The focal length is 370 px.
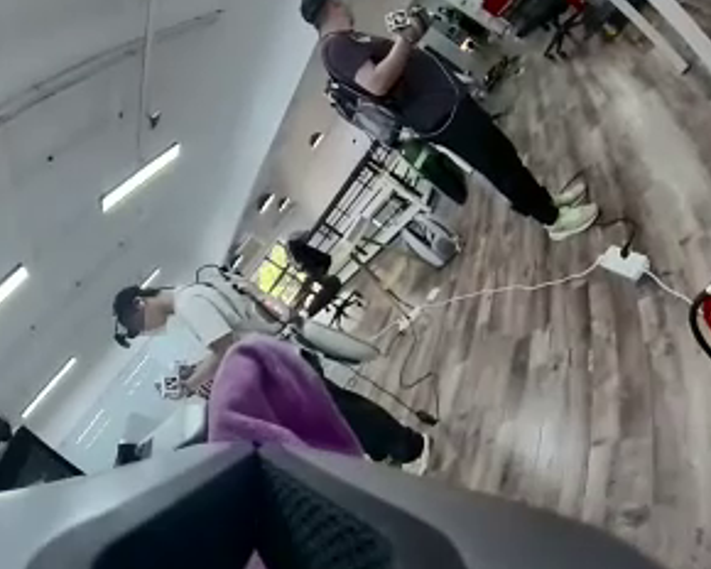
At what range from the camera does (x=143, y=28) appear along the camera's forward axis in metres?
2.521

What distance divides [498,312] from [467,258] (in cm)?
80.7

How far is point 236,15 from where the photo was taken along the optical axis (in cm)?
338.1

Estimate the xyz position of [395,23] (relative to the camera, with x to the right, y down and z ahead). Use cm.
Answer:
(20.4, -102.0, 130.2)

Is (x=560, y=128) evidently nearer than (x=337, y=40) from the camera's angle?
No

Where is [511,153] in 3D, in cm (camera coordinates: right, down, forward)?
(73.3, -58.7, 165.9)

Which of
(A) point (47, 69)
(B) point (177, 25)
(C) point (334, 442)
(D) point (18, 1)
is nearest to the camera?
(C) point (334, 442)

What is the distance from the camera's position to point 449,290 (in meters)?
2.540

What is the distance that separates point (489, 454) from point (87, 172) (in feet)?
14.271

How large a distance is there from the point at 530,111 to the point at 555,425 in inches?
115.73

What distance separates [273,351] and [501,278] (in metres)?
2.072

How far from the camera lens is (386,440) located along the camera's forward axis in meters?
1.525

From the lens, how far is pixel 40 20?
154.2cm

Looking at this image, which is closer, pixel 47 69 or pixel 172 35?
pixel 47 69

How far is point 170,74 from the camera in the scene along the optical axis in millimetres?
3304

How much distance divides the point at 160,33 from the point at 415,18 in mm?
2834

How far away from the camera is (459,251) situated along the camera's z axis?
2.783m

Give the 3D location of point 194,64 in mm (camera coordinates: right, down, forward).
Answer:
(-1749, -2559, 3575)

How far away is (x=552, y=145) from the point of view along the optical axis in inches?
93.82

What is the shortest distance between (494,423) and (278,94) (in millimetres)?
4028

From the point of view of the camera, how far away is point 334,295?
4.363 metres

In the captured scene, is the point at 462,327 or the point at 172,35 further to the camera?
the point at 172,35

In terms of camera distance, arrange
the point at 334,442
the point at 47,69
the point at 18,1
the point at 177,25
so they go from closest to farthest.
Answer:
the point at 334,442 → the point at 18,1 → the point at 47,69 → the point at 177,25
